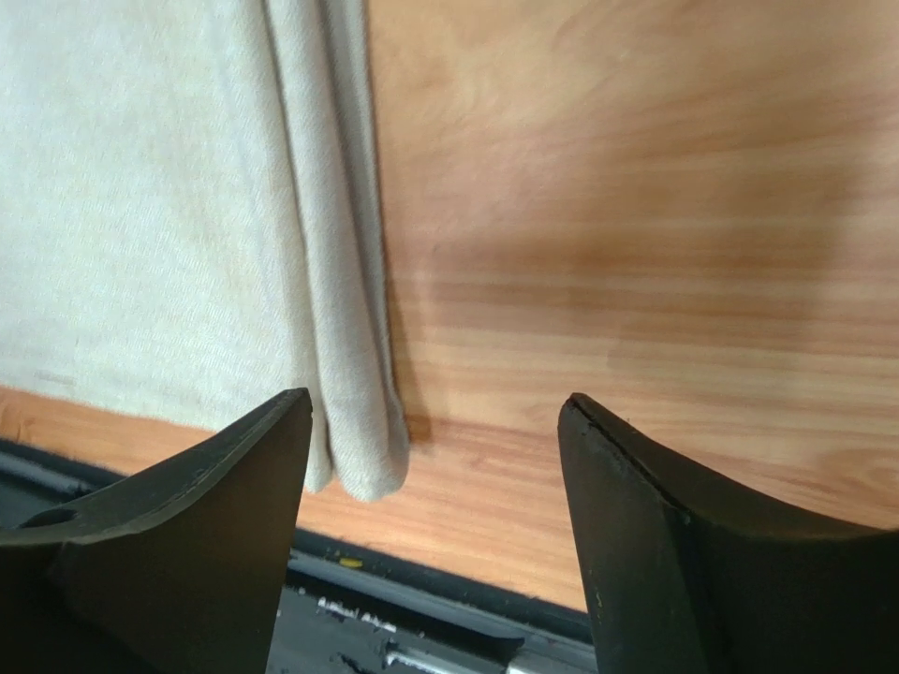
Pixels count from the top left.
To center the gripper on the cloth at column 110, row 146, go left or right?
Left.
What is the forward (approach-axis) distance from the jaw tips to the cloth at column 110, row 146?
0.103 meters.
